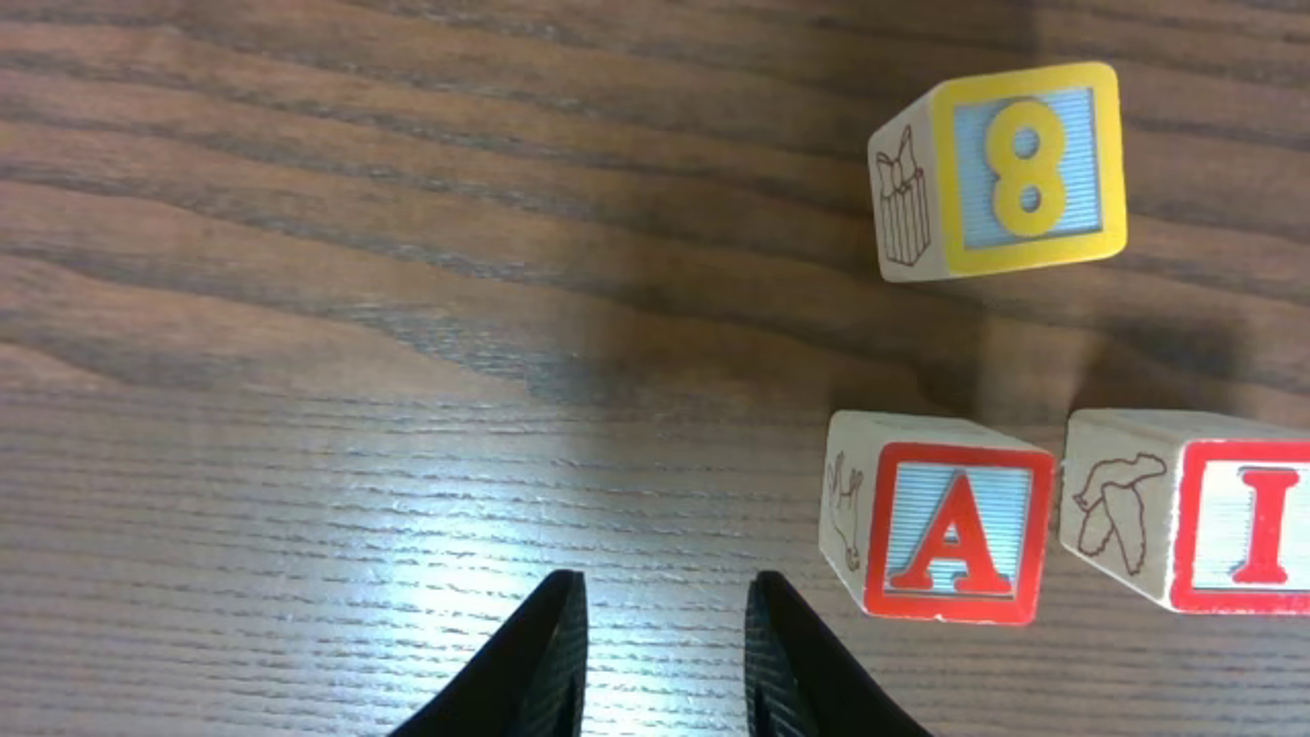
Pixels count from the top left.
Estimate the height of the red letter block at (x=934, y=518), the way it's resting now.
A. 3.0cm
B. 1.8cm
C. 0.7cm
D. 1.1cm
A
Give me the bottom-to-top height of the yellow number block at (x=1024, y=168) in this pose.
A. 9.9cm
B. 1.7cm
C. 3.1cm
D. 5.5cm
C
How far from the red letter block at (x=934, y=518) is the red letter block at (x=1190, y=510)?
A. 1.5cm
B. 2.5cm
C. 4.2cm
C
